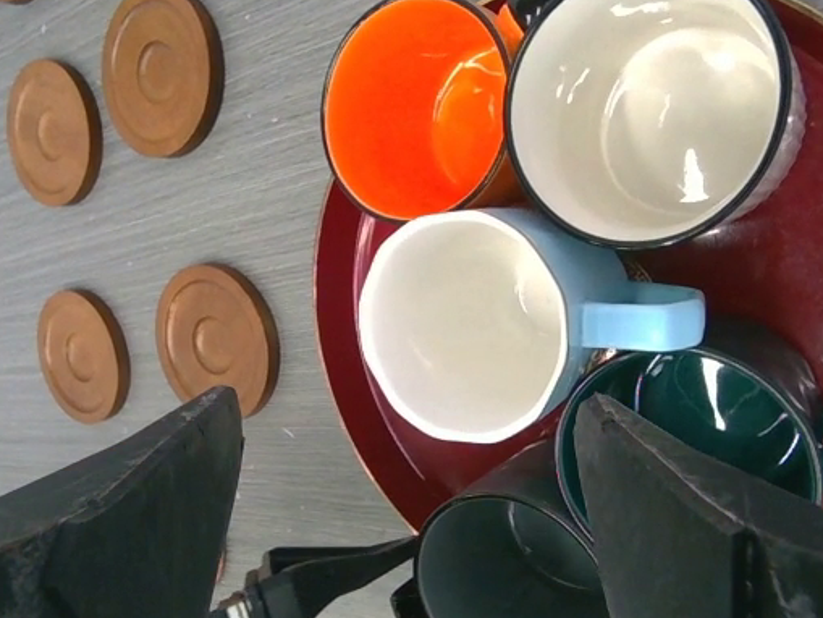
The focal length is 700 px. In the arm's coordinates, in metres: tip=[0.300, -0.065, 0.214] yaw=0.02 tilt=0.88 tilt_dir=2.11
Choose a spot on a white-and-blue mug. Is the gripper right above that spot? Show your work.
White-and-blue mug: pixel (498, 300)
Spot straight below the gripper: (555, 343)
Error right in the image ~ -0.035 m
Error up in the image ~ 0.009 m
Image right, in the arm's axes = (cos(yaw), sin(yaw)) = (cos(0.02), sin(0.02)) = (1.000, 0.020)
Image up, in the arm's axes = (-sin(yaw), cos(yaw)) = (-0.020, 1.000)
Move = error right * image right + error up * image up = -0.035 * (1.000, 0.020) + 0.009 * (-0.020, 1.000) = (-0.035, 0.008) m
Goal = tip + move = (0.300, -0.065) + (-0.035, 0.008) = (0.265, -0.057) m
Distance to move = sqrt((-0.035)**2 + 0.008**2) = 0.036 m
Lined up (within 0.02 m)? 0.036 >= 0.02, so no
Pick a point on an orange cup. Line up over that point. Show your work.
Orange cup: pixel (413, 105)
Spot straight below the gripper: (555, 343)
Error right in the image ~ -0.102 m
Error up in the image ~ 0.094 m
Image right, in the arm's axes = (cos(yaw), sin(yaw)) = (cos(0.02), sin(0.02)) = (1.000, 0.020)
Image up, in the arm's axes = (-sin(yaw), cos(yaw)) = (-0.020, 1.000)
Move = error right * image right + error up * image up = -0.102 * (1.000, 0.020) + 0.094 * (-0.020, 1.000) = (-0.104, 0.092) m
Goal = tip + move = (0.300, -0.065) + (-0.104, 0.092) = (0.196, 0.027) m
Distance to move = sqrt((-0.104)**2 + 0.092**2) = 0.139 m
Lined up before moving (within 0.02 m)? 0.139 >= 0.02, so no
